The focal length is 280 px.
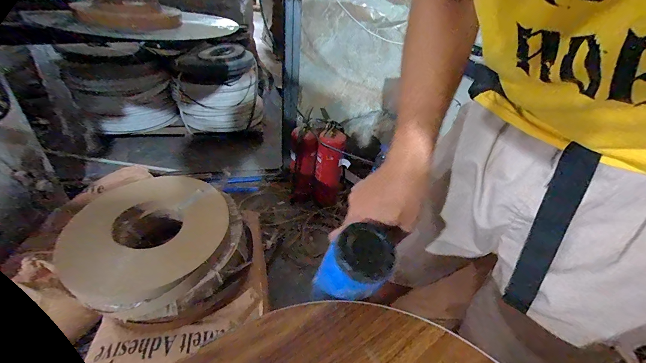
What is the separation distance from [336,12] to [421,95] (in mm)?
1113

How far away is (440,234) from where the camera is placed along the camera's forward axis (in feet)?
1.648

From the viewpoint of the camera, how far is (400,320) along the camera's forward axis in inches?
13.04

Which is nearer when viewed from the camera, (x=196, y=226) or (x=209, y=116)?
(x=196, y=226)

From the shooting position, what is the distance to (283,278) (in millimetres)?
1144

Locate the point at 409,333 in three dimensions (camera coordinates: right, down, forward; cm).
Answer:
(9.8, 17.2, 32.0)

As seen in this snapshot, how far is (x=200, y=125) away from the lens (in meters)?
1.722

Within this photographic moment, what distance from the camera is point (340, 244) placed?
311 mm

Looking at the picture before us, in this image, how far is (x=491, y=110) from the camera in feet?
1.383

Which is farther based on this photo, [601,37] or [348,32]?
[348,32]

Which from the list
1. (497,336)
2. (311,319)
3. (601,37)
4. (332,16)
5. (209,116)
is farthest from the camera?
(209,116)

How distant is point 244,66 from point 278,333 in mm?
1800

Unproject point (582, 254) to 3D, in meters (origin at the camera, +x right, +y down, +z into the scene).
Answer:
(0.312, 0.087, 0.340)

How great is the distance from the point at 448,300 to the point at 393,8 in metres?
1.231

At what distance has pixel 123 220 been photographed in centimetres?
77.1

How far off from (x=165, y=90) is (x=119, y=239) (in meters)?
1.161

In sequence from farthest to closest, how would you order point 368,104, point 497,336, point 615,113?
1. point 368,104
2. point 497,336
3. point 615,113

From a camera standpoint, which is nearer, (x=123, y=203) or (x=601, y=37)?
(x=601, y=37)

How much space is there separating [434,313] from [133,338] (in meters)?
0.734

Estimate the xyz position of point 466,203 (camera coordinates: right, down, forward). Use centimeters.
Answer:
(23.0, 3.4, 45.2)

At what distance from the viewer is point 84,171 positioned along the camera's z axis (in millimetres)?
1428

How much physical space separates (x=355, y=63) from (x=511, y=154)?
46.85 inches

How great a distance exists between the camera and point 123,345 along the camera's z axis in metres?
0.640
